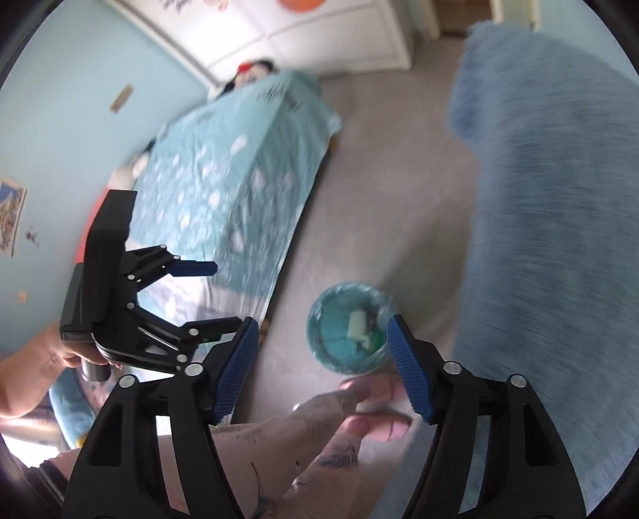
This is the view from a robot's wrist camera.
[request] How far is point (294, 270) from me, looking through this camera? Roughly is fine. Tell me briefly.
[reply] Close to 42in.
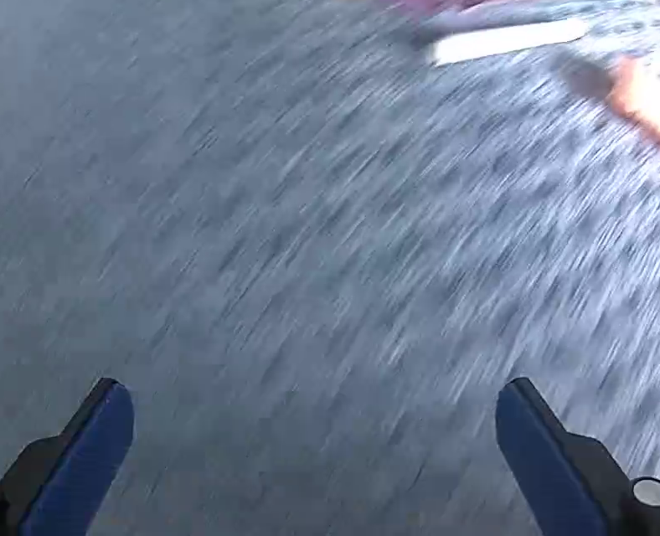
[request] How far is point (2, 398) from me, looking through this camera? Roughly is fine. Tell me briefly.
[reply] Close to 7in.
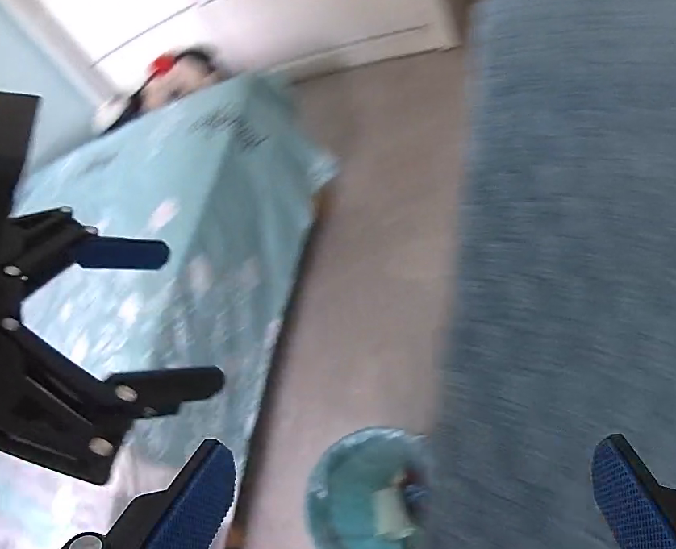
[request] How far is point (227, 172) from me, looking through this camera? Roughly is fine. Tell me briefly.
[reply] Close to 42in.
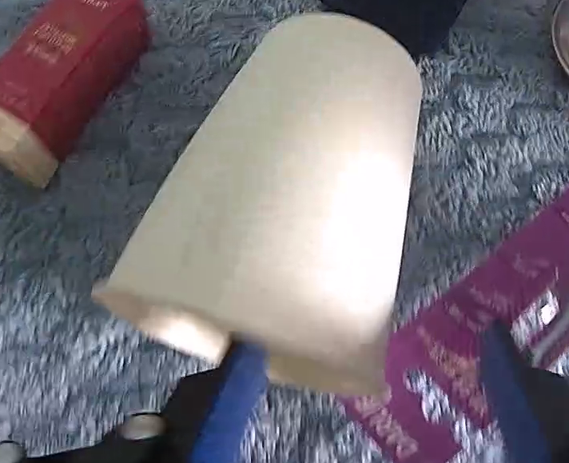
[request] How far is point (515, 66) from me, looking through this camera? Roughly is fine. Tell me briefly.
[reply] Close to 7in.
